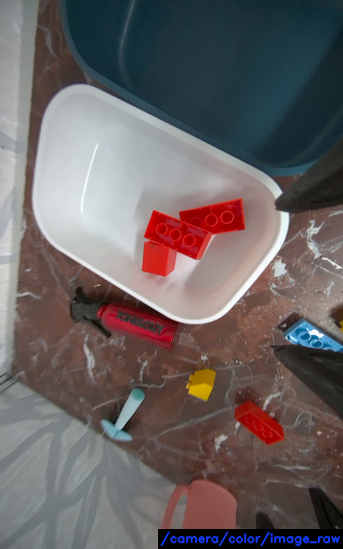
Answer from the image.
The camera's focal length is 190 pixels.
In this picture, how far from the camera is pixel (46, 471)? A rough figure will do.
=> about 45 centimeters
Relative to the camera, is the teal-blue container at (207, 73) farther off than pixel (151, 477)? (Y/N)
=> N
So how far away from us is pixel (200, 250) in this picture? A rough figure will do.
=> about 20 centimeters
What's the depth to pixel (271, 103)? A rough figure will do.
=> about 18 centimeters
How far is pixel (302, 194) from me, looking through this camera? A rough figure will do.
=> about 7 centimeters
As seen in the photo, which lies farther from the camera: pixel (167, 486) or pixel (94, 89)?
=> pixel (167, 486)
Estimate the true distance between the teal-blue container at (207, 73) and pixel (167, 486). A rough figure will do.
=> about 81 centimeters
